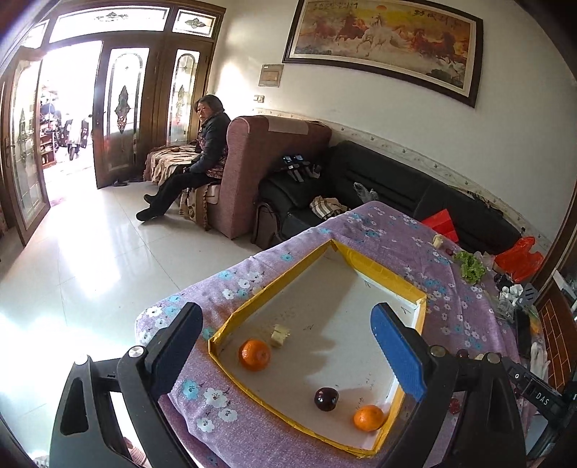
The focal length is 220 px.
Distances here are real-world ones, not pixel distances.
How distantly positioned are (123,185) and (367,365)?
2912 millimetres

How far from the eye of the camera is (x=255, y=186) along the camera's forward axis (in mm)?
1450

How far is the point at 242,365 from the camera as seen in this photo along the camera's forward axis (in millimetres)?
229

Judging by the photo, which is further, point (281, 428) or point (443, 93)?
point (443, 93)

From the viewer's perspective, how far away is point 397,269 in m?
0.453

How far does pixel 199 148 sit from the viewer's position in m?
2.110

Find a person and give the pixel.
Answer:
[195,158]

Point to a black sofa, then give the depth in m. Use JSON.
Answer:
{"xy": [397, 187], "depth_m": 1.447}

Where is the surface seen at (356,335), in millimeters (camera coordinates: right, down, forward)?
(104, 140, 301)

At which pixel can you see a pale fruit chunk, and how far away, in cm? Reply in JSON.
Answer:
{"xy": [280, 335], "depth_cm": 25.2}

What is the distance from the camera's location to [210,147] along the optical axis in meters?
1.373

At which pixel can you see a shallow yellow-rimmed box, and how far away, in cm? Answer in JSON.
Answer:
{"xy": [236, 313], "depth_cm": 24.7}

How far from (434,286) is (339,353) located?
1.083 ft

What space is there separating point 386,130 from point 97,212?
276.7cm

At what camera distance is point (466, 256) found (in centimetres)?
53.0

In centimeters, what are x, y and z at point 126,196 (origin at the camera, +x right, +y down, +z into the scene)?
(-174.5, -49.5, 190.2)

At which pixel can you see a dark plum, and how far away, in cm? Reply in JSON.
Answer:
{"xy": [326, 399], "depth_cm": 19.4}

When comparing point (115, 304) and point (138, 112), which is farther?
point (138, 112)

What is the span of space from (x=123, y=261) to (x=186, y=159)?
114.4 centimetres

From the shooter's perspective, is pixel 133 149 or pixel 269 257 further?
pixel 133 149

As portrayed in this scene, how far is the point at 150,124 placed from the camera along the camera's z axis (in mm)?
2163

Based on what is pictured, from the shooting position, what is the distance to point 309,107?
187.7 centimetres
